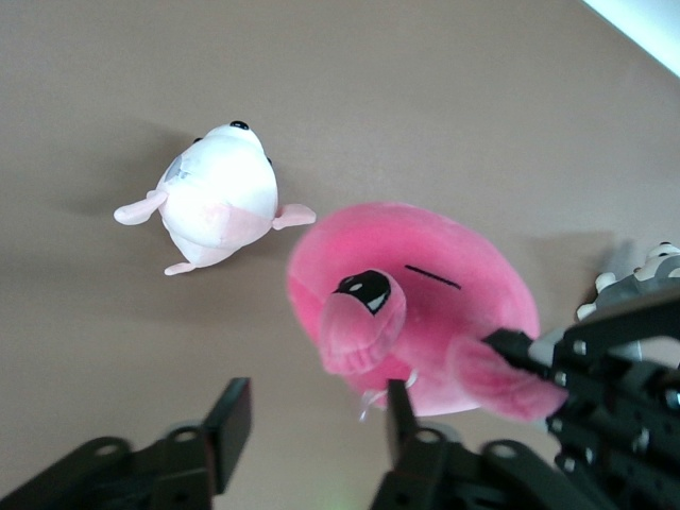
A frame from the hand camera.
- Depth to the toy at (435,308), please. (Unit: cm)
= 27.3
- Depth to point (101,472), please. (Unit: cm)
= 9.9
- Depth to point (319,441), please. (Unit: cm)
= 61.9
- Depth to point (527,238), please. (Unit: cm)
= 69.1
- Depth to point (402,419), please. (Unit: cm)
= 13.1
